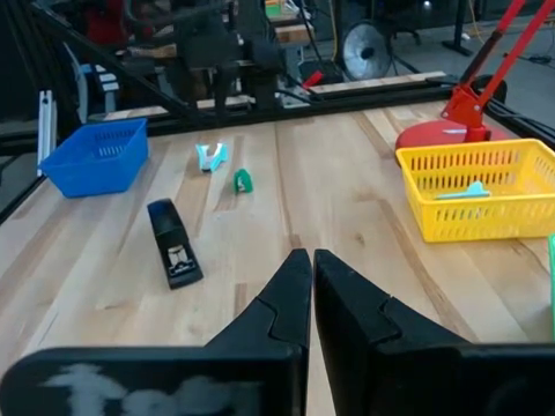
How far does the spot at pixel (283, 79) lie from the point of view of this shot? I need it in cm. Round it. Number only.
71

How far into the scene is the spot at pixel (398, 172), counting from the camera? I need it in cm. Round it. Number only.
49

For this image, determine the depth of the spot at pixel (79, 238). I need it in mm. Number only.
445

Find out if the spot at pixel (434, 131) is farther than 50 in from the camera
No

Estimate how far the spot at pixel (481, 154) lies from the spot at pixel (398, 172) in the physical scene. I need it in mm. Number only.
105

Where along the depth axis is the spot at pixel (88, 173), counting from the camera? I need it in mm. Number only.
504

